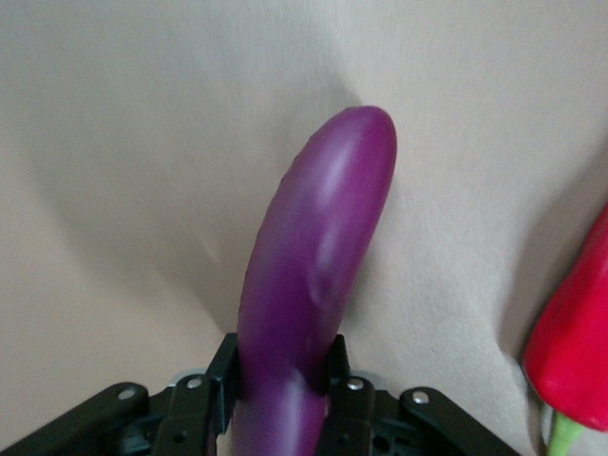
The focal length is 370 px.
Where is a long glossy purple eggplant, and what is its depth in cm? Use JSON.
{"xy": [317, 228], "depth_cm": 11.9}
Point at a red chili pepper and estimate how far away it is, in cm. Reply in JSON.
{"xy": [566, 351], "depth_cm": 14.2}
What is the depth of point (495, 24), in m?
0.144
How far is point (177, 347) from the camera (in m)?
0.181
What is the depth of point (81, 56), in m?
0.163
